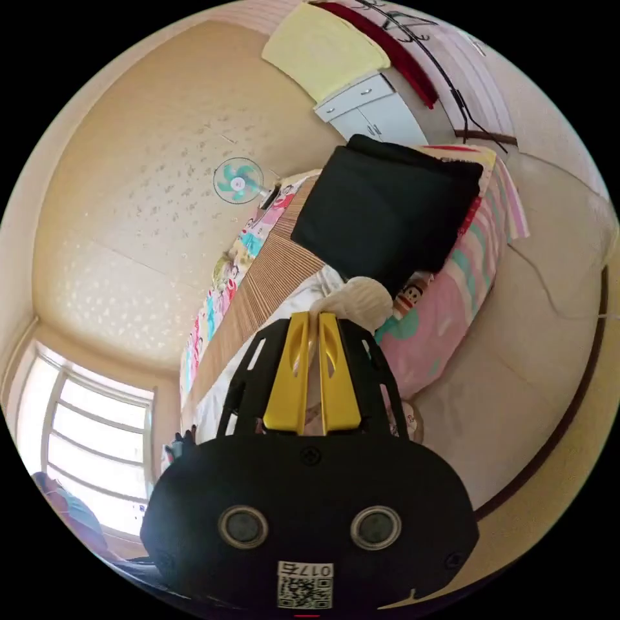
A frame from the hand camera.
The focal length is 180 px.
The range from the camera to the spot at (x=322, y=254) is 36.6 cm.
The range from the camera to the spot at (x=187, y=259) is 147.8 cm.
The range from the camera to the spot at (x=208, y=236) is 145.8 cm.
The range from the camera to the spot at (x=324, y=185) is 35.4 cm.
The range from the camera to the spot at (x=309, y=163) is 136.7 cm.
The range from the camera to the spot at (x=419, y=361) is 30.2 cm.
